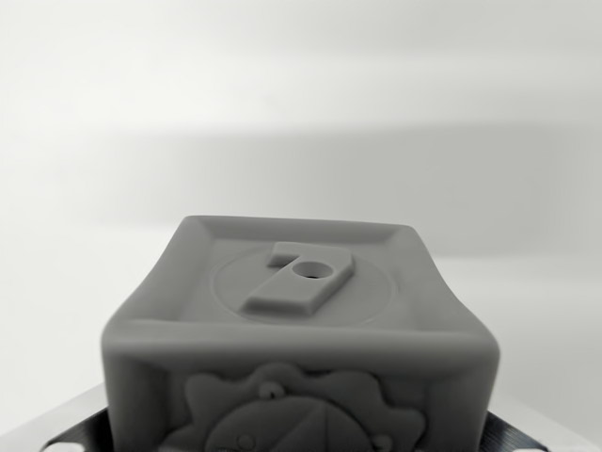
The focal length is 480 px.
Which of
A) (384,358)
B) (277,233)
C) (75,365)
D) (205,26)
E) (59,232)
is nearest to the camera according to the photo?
(384,358)

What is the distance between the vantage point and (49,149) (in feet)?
0.697

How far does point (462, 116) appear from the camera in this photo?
206mm

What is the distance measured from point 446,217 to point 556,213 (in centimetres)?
4.9

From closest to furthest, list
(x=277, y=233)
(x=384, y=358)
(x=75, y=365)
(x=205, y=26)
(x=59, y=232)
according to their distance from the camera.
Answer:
(x=384, y=358) < (x=277, y=233) < (x=205, y=26) < (x=59, y=232) < (x=75, y=365)

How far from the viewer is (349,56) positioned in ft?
0.654

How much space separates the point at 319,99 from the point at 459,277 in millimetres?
106

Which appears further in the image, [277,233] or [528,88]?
[528,88]

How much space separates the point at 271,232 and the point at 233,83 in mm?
119

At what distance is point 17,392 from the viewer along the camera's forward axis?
0.249 metres

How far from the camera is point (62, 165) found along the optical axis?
214mm

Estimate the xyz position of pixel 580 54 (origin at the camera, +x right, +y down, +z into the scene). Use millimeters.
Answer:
(113, -72, 198)

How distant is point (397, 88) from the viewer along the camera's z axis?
0.203 metres

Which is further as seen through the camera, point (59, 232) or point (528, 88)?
point (59, 232)

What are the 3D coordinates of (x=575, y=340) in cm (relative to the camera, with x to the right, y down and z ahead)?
(13.1, 5.5, 23.6)

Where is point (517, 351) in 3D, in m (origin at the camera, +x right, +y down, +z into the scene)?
(0.104, 0.062, 0.238)

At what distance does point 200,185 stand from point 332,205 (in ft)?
0.199

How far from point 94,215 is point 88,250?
18mm

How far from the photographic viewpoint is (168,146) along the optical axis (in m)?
0.211

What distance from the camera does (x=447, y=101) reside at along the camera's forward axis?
0.670 ft

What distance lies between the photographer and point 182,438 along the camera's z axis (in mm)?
76

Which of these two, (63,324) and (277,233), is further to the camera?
(63,324)

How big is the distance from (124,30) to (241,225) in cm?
13.7
